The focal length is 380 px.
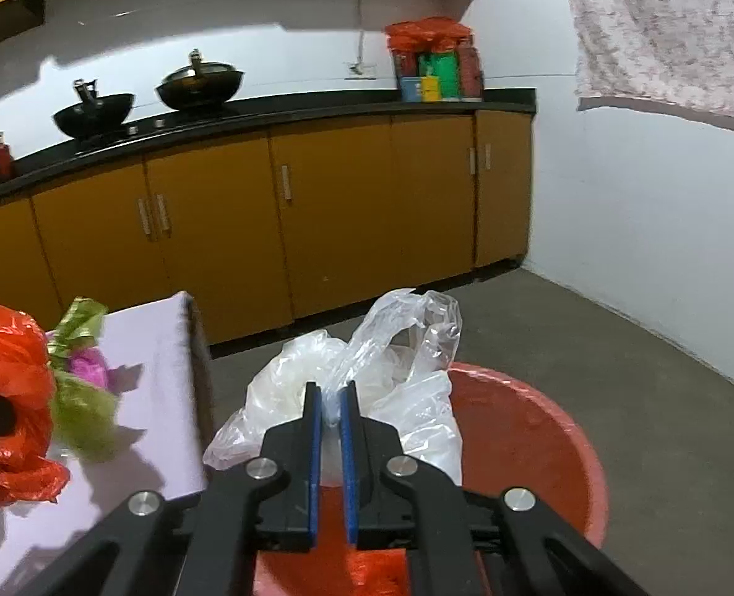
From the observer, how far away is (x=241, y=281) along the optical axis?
114.3 cm

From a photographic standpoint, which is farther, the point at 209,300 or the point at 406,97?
the point at 406,97

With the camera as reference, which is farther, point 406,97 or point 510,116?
point 406,97

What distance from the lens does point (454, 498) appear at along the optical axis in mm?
68

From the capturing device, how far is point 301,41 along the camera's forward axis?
1.40 m

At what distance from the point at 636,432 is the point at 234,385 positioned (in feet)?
3.83

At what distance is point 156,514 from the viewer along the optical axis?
0.185 ft

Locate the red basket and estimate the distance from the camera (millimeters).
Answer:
[548, 428], 289 millimeters

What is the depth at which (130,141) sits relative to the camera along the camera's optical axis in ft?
2.77

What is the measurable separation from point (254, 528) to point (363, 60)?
1.90 m

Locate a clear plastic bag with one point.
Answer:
(393, 366)

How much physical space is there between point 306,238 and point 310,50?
95.6 centimetres

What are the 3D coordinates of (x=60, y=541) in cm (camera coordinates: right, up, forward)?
(-21.4, -17.9, 16.1)

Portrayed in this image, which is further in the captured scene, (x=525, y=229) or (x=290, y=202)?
(x=525, y=229)

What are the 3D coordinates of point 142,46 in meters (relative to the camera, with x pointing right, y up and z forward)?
(-0.892, 1.049, 1.097)

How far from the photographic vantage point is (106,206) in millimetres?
863

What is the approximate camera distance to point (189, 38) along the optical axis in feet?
3.87

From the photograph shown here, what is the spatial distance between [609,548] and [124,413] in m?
0.85

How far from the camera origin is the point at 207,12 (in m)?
1.16
